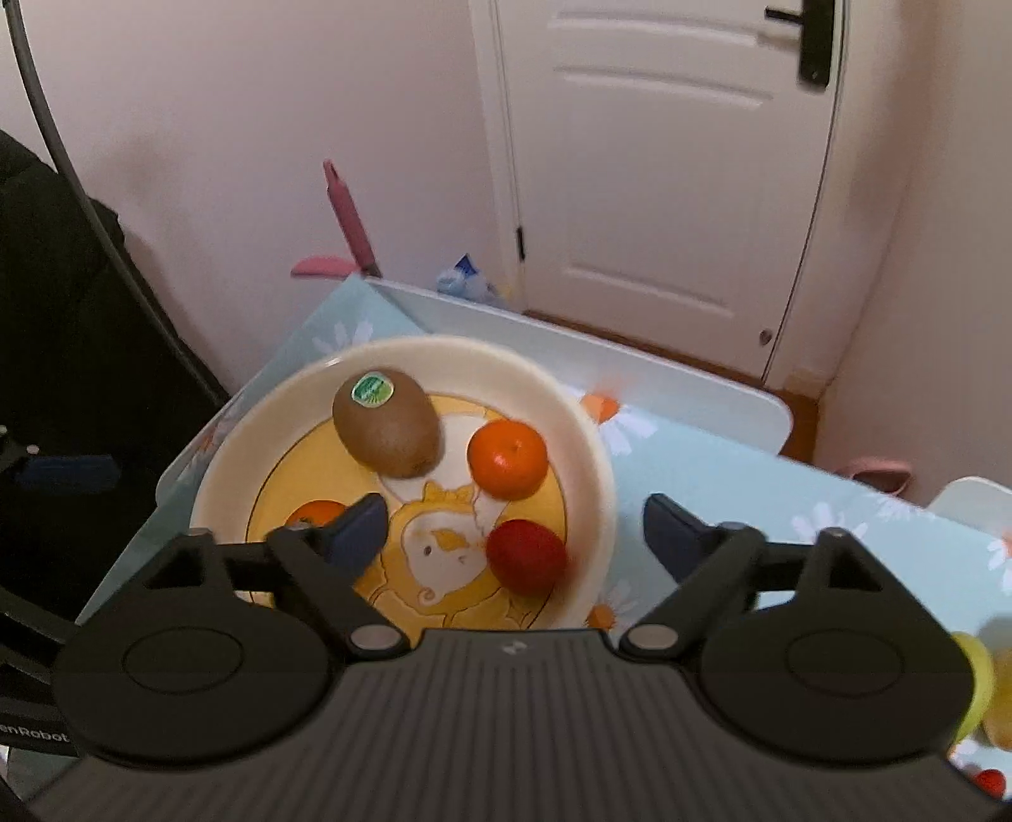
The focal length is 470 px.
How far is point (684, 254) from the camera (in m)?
1.099
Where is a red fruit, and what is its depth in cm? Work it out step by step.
Position in the image: (527, 557)
Edge pixels: (497, 579), (558, 536)
Size in the image = √((558 − 497)² + (579 − 536)²) = 75 px
Real size ≈ 3.0 cm
Depth = focal length × real size ÷ size in the image = 470 × 3.0 ÷ 75 = 18.8 cm
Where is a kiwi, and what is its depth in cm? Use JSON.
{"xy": [386, 424], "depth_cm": 21.5}
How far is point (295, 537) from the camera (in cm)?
8.5
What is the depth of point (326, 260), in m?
0.482
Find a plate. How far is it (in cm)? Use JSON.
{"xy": [589, 443], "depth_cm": 20.2}
